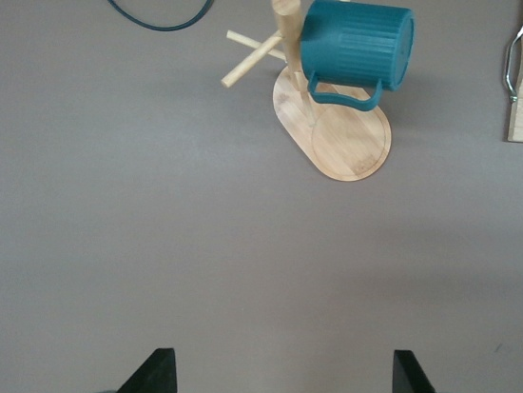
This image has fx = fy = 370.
<question>Please give the three-axis offset from the jaws to the dark teal ribbed cup @ (354,43).</question>
<answer>The fingertips need to go 5.5 cm right, 22.7 cm up and 20.9 cm forward.</answer>
